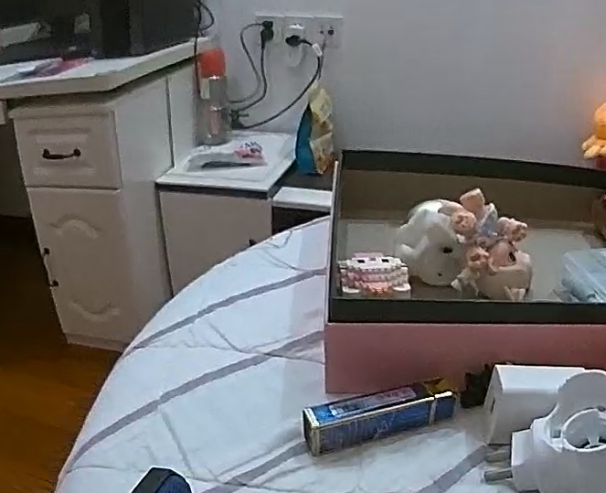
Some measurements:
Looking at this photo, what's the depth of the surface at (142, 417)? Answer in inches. 11.0
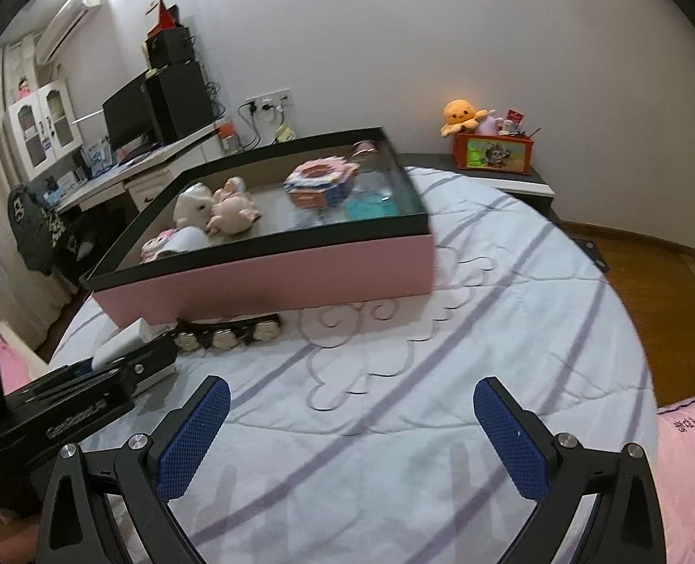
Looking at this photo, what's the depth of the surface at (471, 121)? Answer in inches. 37.0
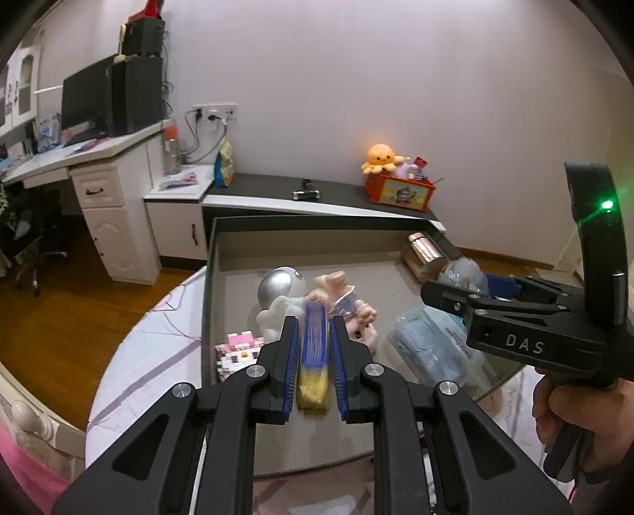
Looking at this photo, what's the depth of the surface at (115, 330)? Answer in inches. 32.8
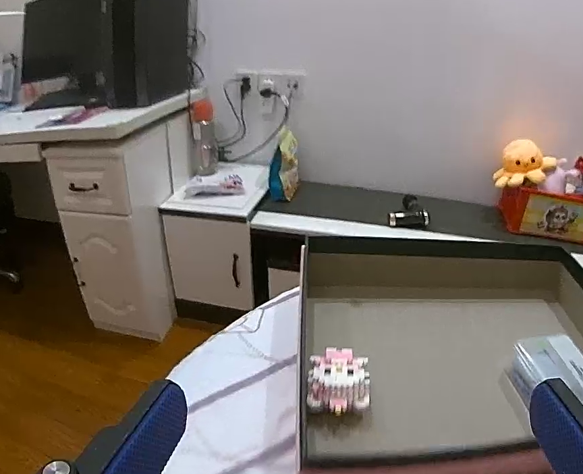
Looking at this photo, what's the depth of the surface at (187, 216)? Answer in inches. 48.7
